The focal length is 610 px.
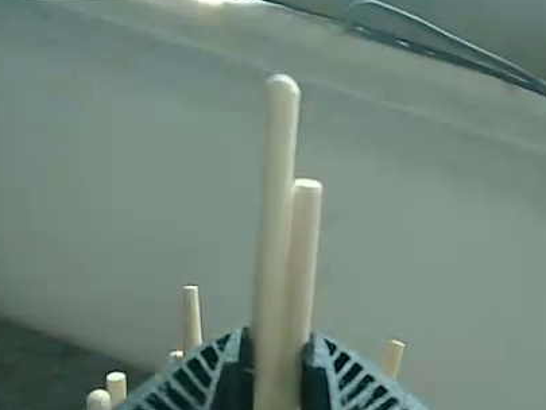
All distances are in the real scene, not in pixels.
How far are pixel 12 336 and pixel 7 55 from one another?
20.4 centimetres

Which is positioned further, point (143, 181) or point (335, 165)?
point (143, 181)

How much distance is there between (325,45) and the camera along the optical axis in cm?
31.0

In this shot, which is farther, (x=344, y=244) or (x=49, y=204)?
(x=49, y=204)

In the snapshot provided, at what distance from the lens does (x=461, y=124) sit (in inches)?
12.15

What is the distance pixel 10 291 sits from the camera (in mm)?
475

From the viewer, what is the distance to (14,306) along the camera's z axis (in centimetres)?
47.9

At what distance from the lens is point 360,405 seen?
101 millimetres

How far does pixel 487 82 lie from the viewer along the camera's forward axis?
29.0cm

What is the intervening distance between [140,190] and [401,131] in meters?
0.18

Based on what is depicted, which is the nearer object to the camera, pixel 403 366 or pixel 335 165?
pixel 335 165

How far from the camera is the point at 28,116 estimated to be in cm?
41.8

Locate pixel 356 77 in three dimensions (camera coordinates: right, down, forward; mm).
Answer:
(43, -65, 313)

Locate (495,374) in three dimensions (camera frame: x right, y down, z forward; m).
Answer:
(0.142, 0.108, 0.380)

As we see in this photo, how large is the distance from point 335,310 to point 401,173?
106mm

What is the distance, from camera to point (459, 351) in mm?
382

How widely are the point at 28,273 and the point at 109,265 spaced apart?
7.0 centimetres

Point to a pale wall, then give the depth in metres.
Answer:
[57,150], 0.421 metres
